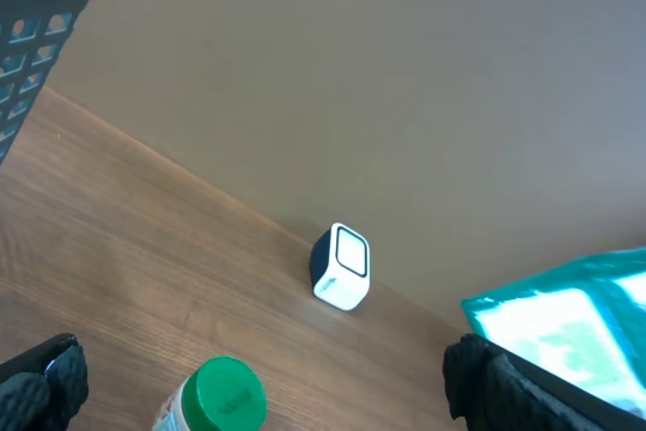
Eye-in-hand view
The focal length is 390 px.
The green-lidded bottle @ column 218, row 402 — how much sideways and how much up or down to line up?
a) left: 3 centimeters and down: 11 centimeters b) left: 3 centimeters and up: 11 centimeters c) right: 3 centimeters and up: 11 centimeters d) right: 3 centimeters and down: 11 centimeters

a)

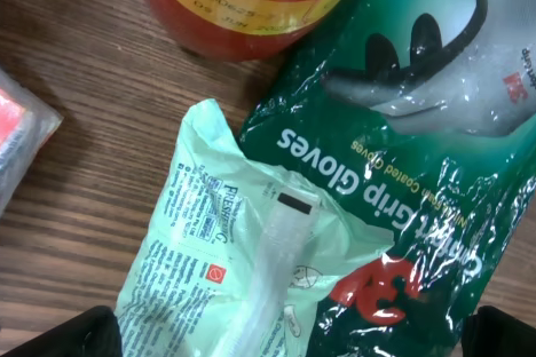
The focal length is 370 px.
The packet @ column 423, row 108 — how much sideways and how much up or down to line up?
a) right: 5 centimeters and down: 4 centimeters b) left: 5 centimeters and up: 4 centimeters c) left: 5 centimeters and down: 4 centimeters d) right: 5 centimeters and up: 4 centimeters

d)

